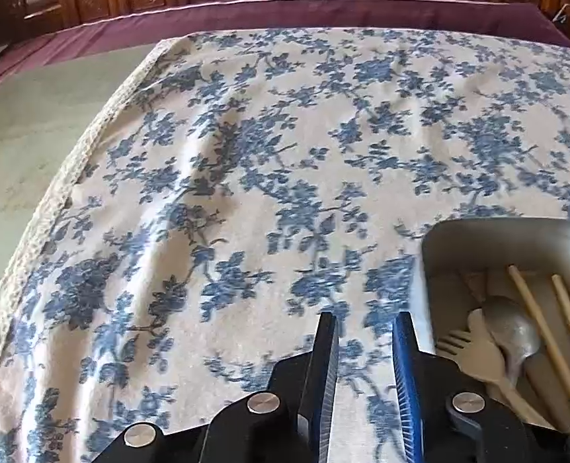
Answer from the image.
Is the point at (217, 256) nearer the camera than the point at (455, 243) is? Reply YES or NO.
NO
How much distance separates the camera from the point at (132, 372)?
9.1in
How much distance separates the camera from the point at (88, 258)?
11.6in
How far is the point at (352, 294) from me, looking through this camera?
9.9in
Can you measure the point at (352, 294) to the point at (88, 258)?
8.0in
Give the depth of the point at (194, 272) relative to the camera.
10.9in
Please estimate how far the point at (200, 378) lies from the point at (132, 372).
1.8in
